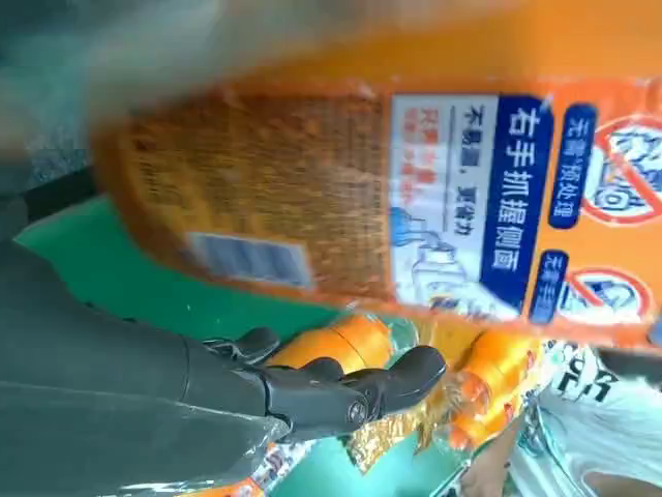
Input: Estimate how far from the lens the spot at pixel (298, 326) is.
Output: about 350 millimeters
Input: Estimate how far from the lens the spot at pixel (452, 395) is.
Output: about 555 millimeters
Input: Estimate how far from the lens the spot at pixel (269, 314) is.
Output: about 325 millimeters
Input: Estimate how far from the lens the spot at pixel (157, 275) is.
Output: about 253 millimeters
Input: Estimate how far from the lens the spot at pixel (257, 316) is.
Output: about 318 millimeters
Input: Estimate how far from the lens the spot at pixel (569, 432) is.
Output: about 1052 millimeters
